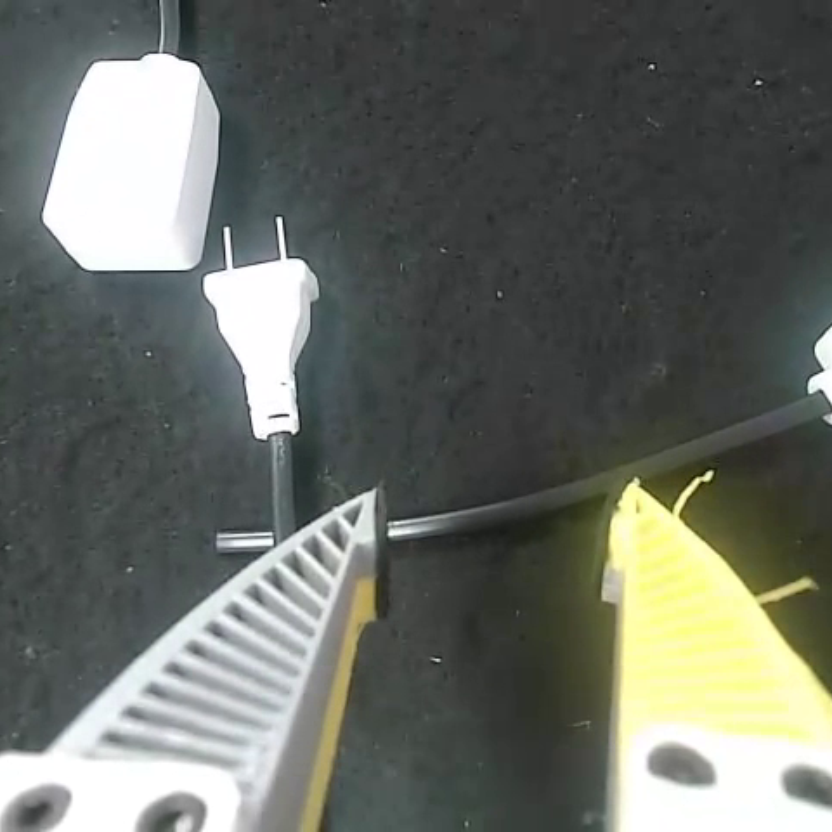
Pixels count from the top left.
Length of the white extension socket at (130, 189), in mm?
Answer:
56 mm.
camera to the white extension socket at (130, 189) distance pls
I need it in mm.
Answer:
186 mm.
